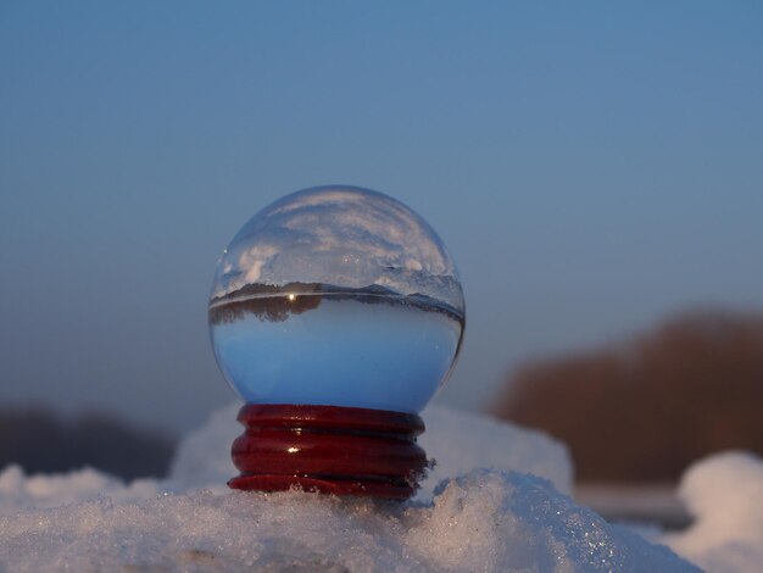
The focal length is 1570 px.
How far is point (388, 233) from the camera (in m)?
0.38
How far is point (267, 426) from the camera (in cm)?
37.7
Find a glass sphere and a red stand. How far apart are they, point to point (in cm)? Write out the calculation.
Glass sphere: at (338, 305), depth ~ 37.3 cm
Red stand: at (328, 450), depth ~ 36.7 cm
Gap in the image plane ~ 3.4 cm
Depth gap = 37.3 - 36.7 = 0.6 cm
Distance = sqrt(gap in the image plane**2 + depth gap**2) = sqrt(3.4**2 + 0.6**2) = 3.5 cm
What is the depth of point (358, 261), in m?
0.38
